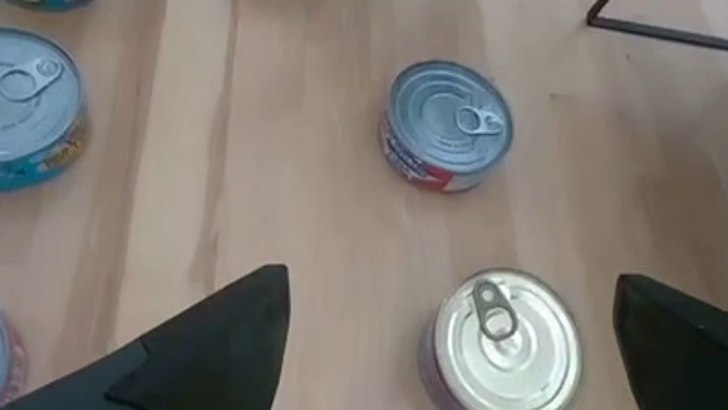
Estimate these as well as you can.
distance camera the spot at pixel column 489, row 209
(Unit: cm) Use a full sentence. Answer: The spot at pixel column 489, row 209 is at a depth of 39.1 centimeters.
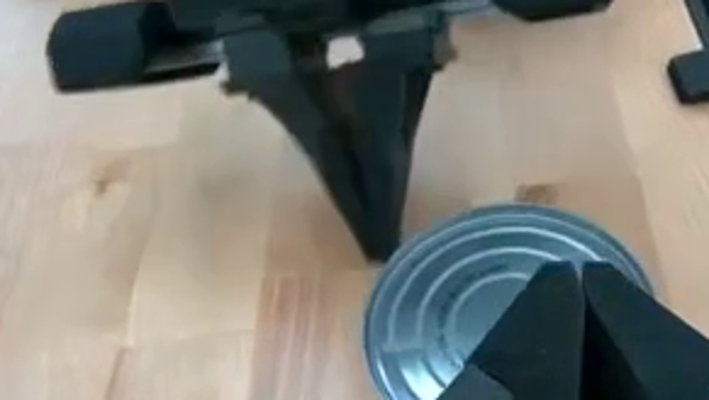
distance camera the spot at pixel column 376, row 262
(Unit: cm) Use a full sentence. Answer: The spot at pixel column 376, row 262 is at a depth of 28.8 centimeters.
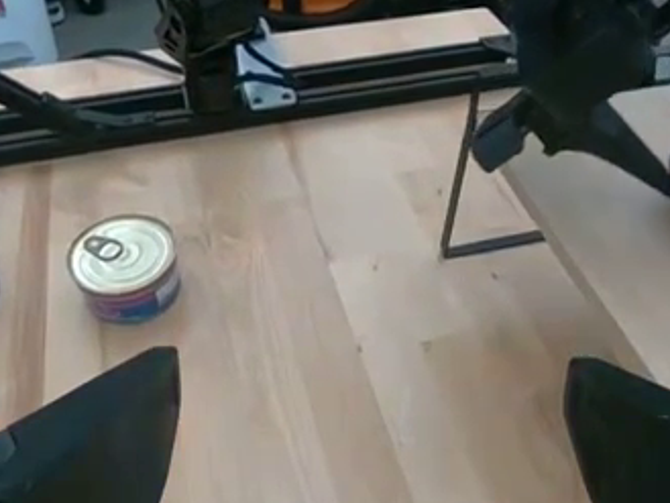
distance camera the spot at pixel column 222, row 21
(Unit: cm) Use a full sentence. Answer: The spot at pixel column 222, row 21 is at a depth of 60.2 centimeters.
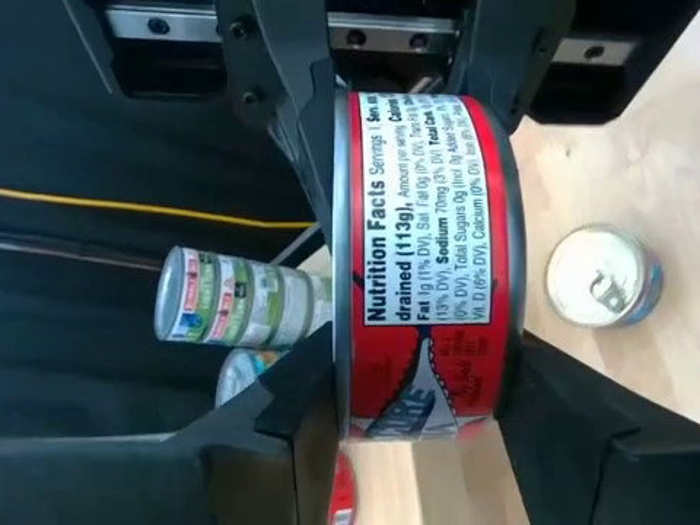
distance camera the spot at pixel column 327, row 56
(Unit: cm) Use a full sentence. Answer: The spot at pixel column 327, row 56 is at a depth of 12.3 centimeters.
